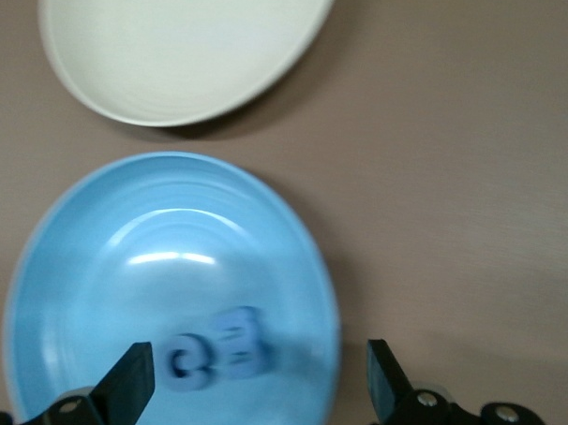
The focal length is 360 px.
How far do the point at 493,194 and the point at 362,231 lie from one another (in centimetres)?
7.0

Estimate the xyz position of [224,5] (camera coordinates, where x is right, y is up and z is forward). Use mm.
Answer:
(-39, 137, 238)

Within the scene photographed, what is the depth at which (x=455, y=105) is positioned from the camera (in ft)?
0.645

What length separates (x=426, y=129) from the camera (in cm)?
19.9

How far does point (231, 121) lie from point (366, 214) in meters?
0.102

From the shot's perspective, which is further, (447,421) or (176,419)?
(176,419)

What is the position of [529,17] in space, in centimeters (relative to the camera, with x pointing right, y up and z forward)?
(13.2, 10.5, 19.3)

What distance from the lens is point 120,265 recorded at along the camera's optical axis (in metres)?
0.231

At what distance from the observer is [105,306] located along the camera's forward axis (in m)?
0.230

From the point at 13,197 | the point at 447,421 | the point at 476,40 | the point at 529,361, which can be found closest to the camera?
the point at 447,421

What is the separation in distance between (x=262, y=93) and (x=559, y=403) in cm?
22.5

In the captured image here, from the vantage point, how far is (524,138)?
186 mm

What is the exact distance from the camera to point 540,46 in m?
0.190

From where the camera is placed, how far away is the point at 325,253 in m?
0.205

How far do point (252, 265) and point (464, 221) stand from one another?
0.117m

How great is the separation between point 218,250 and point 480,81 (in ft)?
0.572

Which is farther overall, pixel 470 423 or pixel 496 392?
pixel 496 392

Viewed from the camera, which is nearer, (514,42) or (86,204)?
(514,42)

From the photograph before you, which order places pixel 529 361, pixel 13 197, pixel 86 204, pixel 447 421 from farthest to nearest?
pixel 13 197
pixel 86 204
pixel 529 361
pixel 447 421

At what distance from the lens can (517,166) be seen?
0.609 feet

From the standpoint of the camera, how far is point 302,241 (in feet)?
0.612

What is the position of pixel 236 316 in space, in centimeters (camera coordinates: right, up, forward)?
(-2.6, -5.8, 20.3)

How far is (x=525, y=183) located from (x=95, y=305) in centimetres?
26.0
